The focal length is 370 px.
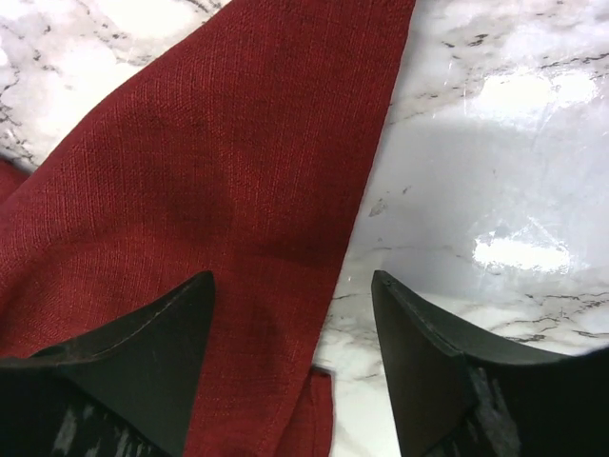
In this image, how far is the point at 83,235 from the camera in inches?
5.56

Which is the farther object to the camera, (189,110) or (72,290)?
(72,290)

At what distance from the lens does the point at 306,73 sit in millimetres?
120

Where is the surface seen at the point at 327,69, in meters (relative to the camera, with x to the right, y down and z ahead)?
(0.007, -0.052, 0.119)

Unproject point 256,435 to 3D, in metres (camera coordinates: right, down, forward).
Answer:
(-0.025, 0.101, 0.183)

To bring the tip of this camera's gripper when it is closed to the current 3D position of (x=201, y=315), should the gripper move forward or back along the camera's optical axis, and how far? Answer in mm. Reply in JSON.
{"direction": "back", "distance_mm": 25}

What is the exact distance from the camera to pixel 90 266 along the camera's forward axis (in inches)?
6.04

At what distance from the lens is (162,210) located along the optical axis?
0.146 metres

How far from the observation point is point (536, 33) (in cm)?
10.6

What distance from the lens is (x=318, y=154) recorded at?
0.437ft

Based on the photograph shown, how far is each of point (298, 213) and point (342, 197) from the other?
1.8cm

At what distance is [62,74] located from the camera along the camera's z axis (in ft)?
0.522

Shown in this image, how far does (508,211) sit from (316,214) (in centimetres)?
6.8

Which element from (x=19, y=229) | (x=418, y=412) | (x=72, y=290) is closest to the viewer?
(x=418, y=412)

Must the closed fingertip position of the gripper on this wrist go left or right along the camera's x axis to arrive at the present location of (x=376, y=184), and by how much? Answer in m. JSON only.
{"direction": "right", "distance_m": 0.032}

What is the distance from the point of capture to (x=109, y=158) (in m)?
0.130

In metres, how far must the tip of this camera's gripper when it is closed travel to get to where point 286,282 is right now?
0.014

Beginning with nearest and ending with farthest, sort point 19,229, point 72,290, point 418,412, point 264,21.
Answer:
point 418,412, point 264,21, point 19,229, point 72,290

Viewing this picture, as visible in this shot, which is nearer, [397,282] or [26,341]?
[397,282]

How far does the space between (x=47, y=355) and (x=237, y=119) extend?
0.089m

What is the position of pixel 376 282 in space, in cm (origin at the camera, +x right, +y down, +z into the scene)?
(2.5, 1.8, 13.3)

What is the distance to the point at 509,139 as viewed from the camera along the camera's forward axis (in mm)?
119

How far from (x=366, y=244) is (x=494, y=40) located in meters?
0.080

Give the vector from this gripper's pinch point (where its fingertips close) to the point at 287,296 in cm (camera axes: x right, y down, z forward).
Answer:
(-0.2, 1.0, 1.7)

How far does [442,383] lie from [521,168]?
86mm

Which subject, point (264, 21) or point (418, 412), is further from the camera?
point (264, 21)

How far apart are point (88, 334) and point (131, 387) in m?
0.021
